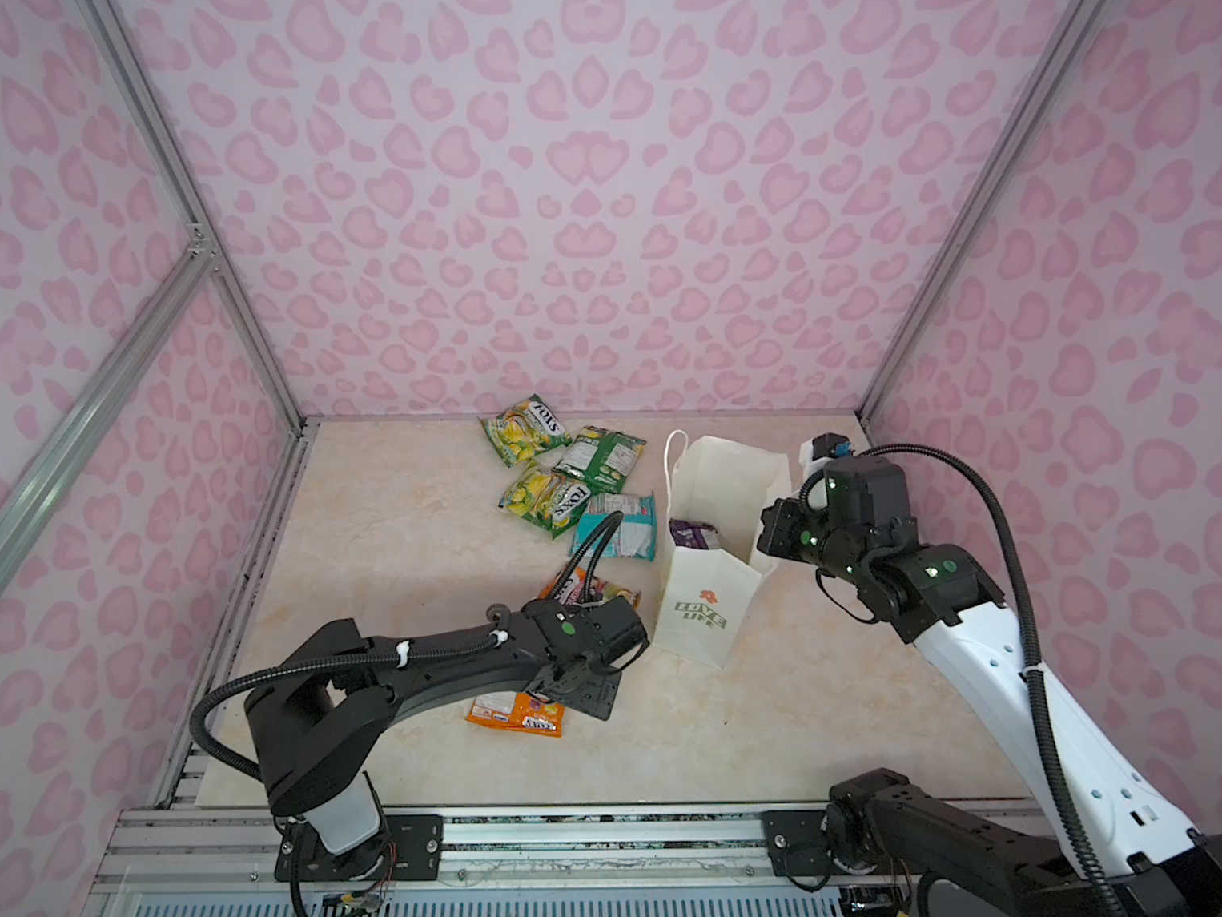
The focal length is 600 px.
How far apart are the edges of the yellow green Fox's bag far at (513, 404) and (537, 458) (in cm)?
12.8
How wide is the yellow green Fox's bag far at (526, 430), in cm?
14.2
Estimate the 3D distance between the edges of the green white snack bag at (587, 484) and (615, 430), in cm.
12.6
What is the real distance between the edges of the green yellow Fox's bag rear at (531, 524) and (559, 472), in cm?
10.7
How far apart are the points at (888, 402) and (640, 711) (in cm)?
81.7
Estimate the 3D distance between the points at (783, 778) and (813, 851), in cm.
8.8
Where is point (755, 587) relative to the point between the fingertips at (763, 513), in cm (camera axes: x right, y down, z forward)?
-2.9, 8.4, -5.5
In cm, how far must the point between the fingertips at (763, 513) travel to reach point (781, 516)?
10.9
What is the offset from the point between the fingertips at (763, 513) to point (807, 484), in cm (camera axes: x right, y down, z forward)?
0.0, -4.1, -13.2
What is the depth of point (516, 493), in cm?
106.6
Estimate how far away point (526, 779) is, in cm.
80.7
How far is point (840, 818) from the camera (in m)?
0.661
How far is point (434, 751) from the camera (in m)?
0.824
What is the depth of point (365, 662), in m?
0.468
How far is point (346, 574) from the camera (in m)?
0.997
